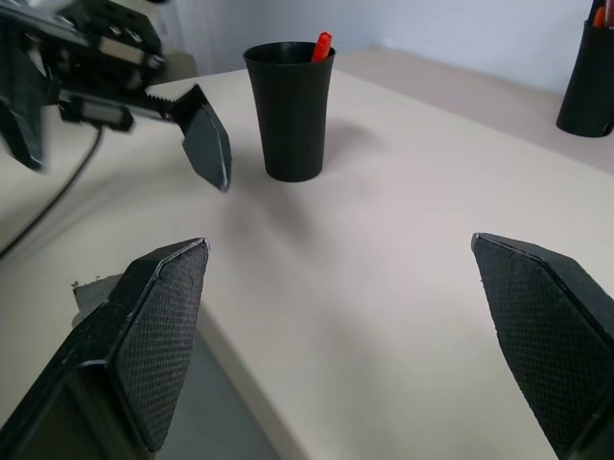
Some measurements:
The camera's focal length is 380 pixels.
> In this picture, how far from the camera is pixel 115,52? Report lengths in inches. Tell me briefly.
7.1 in from the camera.
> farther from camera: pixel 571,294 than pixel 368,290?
no
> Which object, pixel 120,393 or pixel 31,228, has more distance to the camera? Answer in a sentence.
Pixel 31,228 is the farther one.
